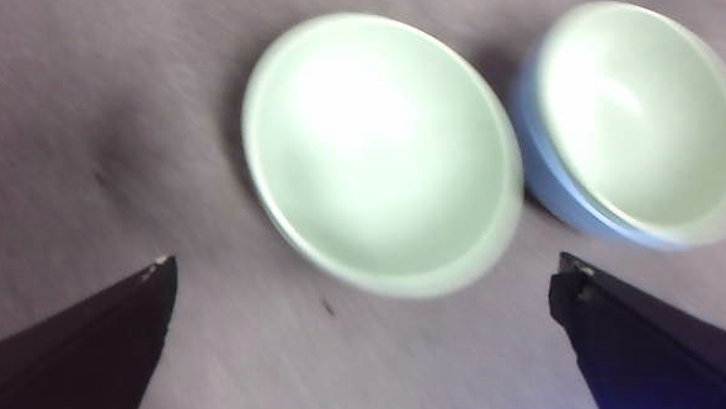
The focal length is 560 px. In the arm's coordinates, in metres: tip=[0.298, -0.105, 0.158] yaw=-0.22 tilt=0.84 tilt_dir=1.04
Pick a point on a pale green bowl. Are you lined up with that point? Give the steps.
Pale green bowl: pixel (380, 144)
Going straight down, the gripper lands at: (264, 347)
Error right in the image ≈ 0.055 m
Error up in the image ≈ 0.110 m
Image right, in the arm's axes = (cos(yaw), sin(yaw)) = (cos(-0.22), sin(-0.22)) = (0.976, -0.218)
Image up, in the arm's axes = (-sin(yaw), cos(yaw)) = (0.218, 0.976)
Move = error right × image right + error up × image up = 0.055 × (0.976, -0.218) + 0.110 × (0.218, 0.976) = (0.078, 0.095) m
Goal = tip + move = (0.298, -0.105) + (0.078, 0.095) = (0.376, -0.010) m
Length of the move = √(0.078² + 0.095²) = 0.123 m
Lined up (within 0.02 m)? 0.123 ≥ 0.02, so no
